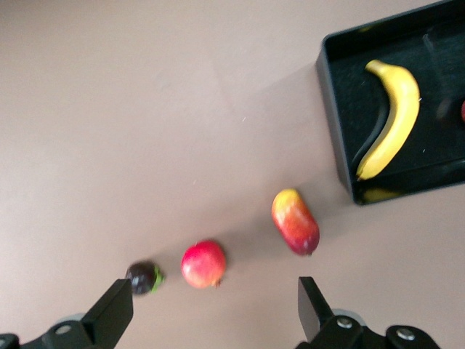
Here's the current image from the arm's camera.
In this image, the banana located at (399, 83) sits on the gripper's right.
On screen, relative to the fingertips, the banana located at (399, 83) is higher.
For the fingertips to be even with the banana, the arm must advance 282 mm.
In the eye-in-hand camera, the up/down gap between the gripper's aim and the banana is 183 mm up.
